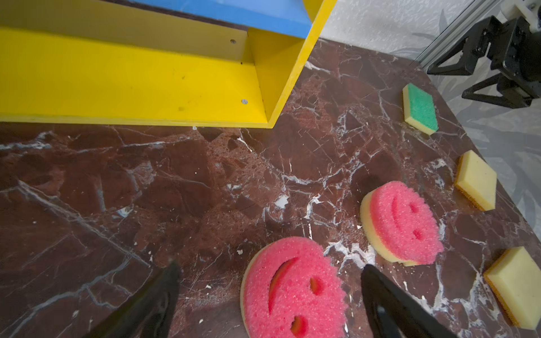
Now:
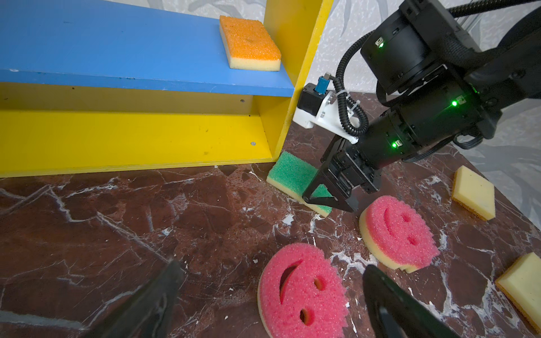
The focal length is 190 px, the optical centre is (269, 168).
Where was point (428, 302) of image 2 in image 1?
[421, 297]
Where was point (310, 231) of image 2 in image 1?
[306, 216]
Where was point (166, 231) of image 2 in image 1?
[124, 212]
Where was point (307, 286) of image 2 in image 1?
[301, 291]
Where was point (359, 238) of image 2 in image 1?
[359, 226]
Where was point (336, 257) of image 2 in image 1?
[332, 248]
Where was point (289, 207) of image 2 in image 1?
[284, 186]
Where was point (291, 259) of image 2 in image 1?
[284, 257]
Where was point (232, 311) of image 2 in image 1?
[209, 314]
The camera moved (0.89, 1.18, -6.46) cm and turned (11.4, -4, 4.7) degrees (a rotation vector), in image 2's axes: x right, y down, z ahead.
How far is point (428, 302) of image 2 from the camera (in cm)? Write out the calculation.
Match in image 1: (421, 297)
Lens distortion: small, but non-square pixels can throw off triangulation
Depth by eye ≈ 26.9 cm
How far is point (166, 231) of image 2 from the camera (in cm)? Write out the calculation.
Match in image 1: (124, 212)
Lens distortion: small
With the camera's turn undone = (124, 212) rotated by (-11.4, 4, -4.7) degrees = (140, 263)
Parallax in y = 263 − 231 = 32 px
Pixels from centre = 263 − 168 = 95 px
Depth = (focal length × move down − pixels from centre × move ahead) / parallax = (190 × 1.18 − 95 × (-6.46)) / 32 = (224.2 − (-613.7)) / 32 = 837.9 / 32 = 26.2 cm
